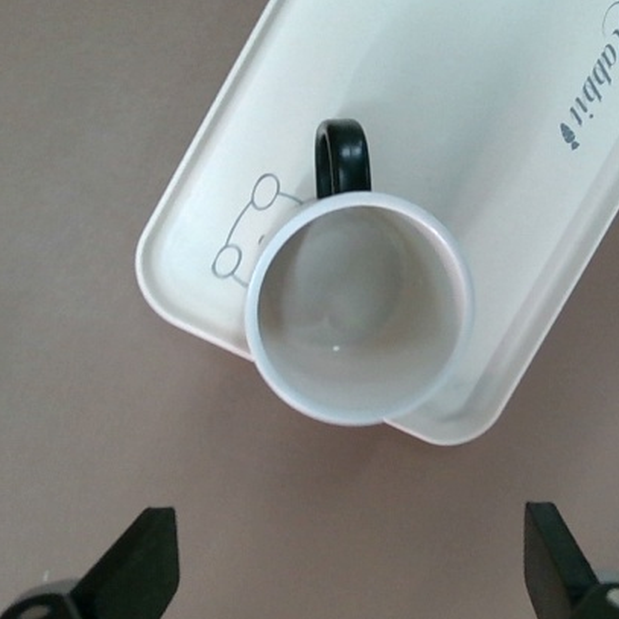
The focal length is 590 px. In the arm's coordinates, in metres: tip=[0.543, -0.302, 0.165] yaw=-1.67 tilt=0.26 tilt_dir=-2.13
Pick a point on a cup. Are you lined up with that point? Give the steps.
Cup: pixel (361, 292)
Where the gripper would land: (319, 406)
Offset right in the picture ≈ 0.034 m
Offset up in the picture ≈ 0.032 m
Picture right, in the arm's axes = (cos(yaw), sin(yaw)) = (cos(-1.67), sin(-1.67)) = (-0.099, -0.995)
Picture up, in the arm's axes = (-sin(yaw), cos(yaw)) = (0.995, -0.099)
Move = offset right · picture right + offset up · picture up = 0.034 · (-0.099, -0.995) + 0.032 · (0.995, -0.099) = (0.028, -0.037) m
New position = tip + move = (0.543, -0.302) + (0.028, -0.037) = (0.571, -0.339) m
Distance to move = √(0.028² + (-0.037)²) = 0.046 m
Lined up (within 0.02 m)? 0.046 ≥ 0.02, so no
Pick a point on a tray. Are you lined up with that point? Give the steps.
Tray: pixel (513, 64)
Where the gripper would land: (319, 406)
Offset right in the picture ≈ 0.123 m
Offset up in the picture ≈ 0.153 m
Picture right, in the arm's axes = (cos(yaw), sin(yaw)) = (cos(-1.67), sin(-1.67)) = (-0.099, -0.995)
Picture up, in the arm's axes = (-sin(yaw), cos(yaw)) = (0.995, -0.099)
Move = offset right · picture right + offset up · picture up = 0.123 · (-0.099, -0.995) + 0.153 · (0.995, -0.099) = (0.140, -0.138) m
New position = tip + move = (0.543, -0.302) + (0.140, -0.138) = (0.683, -0.440) m
Distance to move = √(0.140² + (-0.138)²) = 0.197 m
Lined up (within 0.02 m)? 0.197 ≥ 0.02, so no
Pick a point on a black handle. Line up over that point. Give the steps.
Black handle: pixel (341, 140)
Where the gripper would land: (319, 406)
Offset right in the picture ≈ 0.017 m
Offset up in the picture ≈ 0.109 m
Picture right, in the arm's axes = (cos(yaw), sin(yaw)) = (cos(-1.67), sin(-1.67)) = (-0.099, -0.995)
Picture up, in the arm's axes = (-sin(yaw), cos(yaw)) = (0.995, -0.099)
Move = offset right · picture right + offset up · picture up = 0.017 · (-0.099, -0.995) + 0.109 · (0.995, -0.099) = (0.107, -0.028) m
New position = tip + move = (0.543, -0.302) + (0.107, -0.028) = (0.650, -0.330) m
Distance to move = √(0.107² + (-0.028)²) = 0.111 m
Lined up already (within 0.02 m)? 0.111 ≥ 0.02, so no
